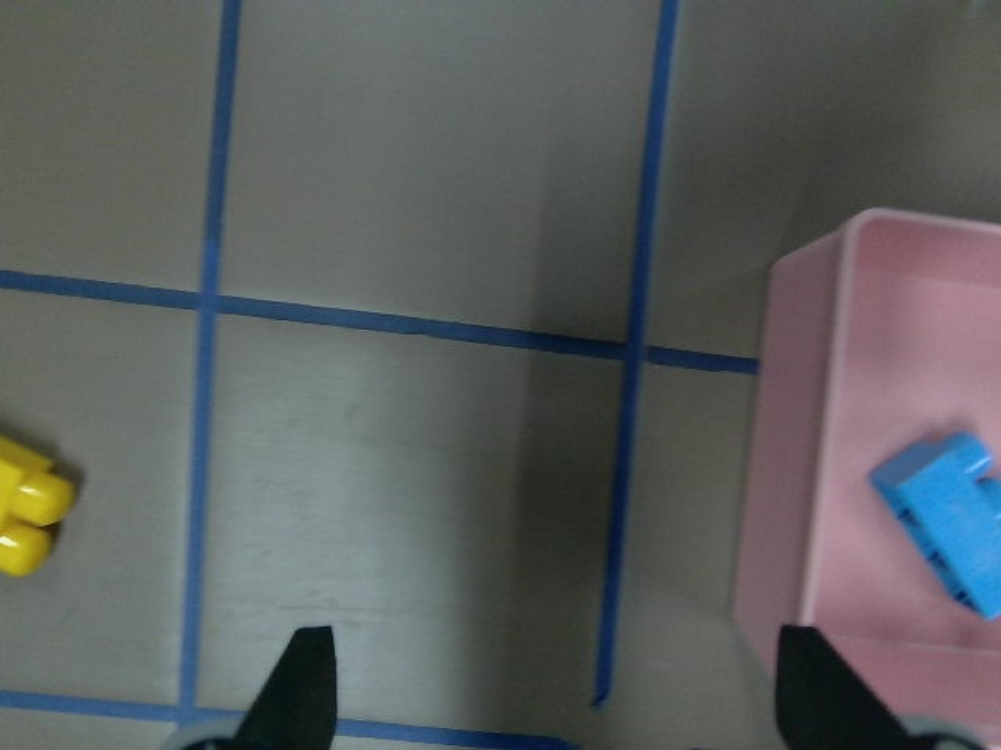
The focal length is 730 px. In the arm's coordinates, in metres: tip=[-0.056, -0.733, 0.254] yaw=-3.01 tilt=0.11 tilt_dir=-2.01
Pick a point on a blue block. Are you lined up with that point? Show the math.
Blue block: at (932, 485)
Where the gripper would land: (503, 468)
Error right in the image ≈ 0.231 m
Error up in the image ≈ -0.009 m
Image right, in the arm's axes = (cos(yaw), sin(yaw)) = (cos(-3.01), sin(-3.01)) = (-0.991, -0.131)
Image up, in the arm's axes = (-sin(yaw), cos(yaw)) = (0.131, -0.991)
Move = error right × image right + error up × image up = 0.231 × (-0.991, -0.131) + (-0.009) × (0.131, -0.991) = (-0.230, -0.021) m
Target = tip + move = (-0.056, -0.733) + (-0.230, -0.021) = (-0.286, -0.754) m
Distance to move = √((-0.230)² + (-0.021)²) = 0.231 m
Lined up (within 0.02 m)? 0.231 ≥ 0.02, so no
